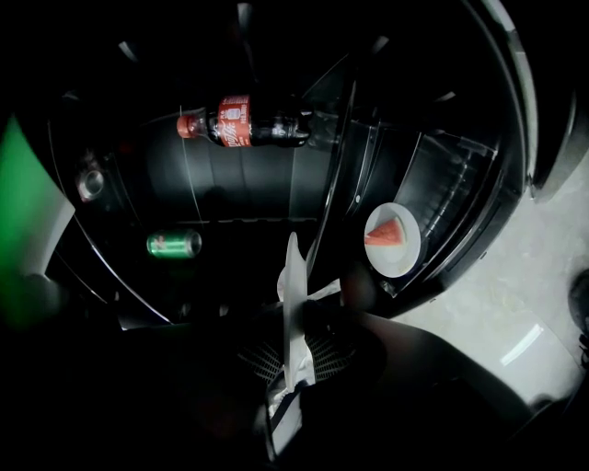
<question>What distance separates the watermelon slice at column 394, row 238 from the camera (inches)? A rough figure will do. Leave out the unit.</question>
<answer>9</answer>
<question>Tell me if pixel column 297, row 189 is beyond 6 in from the camera.</question>
<answer>yes</answer>
<question>Need depth of pixel column 196, row 178 from the camera. Give it in inches. A rough figure will do. Leave out the unit.</question>
<answer>10</answer>
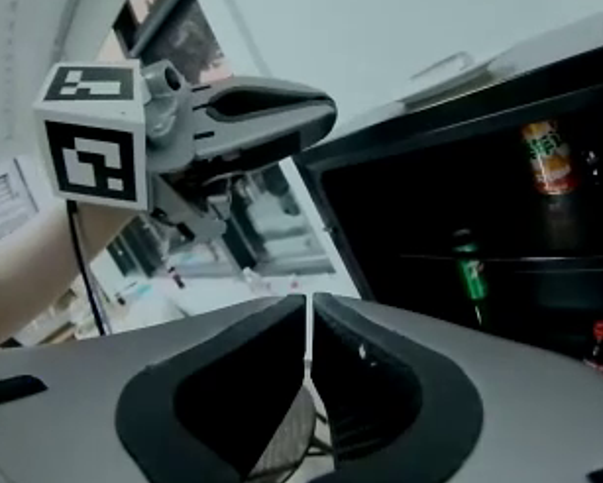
<question>What distance separates pixel column 89, row 112 from the camera (inches)? A rough figure will do. Leave out the unit.</question>
<answer>5</answer>
<question>Tell me if the open fridge at column 552, row 224 is beyond 6 in from the camera.</question>
<answer>yes</answer>
<question>Need depth of pixel column 75, row 130 from the camera. Give it in inches. A rough figure will do. Leave out the unit.</question>
<answer>5</answer>
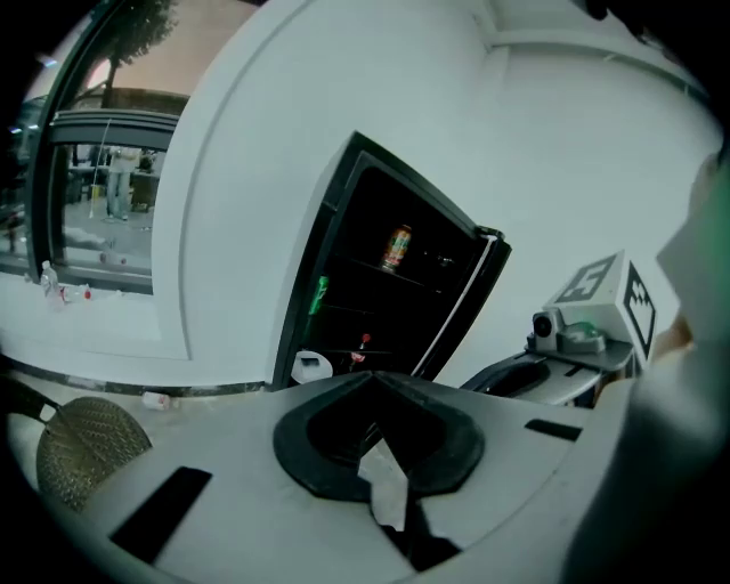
<question>What distance separates the door at column 467, row 300 from the camera (inches)? A rough figure will do. Leave out the unit.</question>
<answer>15</answer>
<question>Tell me if pixel column 464, row 333 is beyond 8 in from the camera.</question>
<answer>yes</answer>
<question>Need depth of pixel column 293, row 236 from the camera. Give it in inches. A rough figure will do. Leave out the unit.</question>
<answer>19</answer>
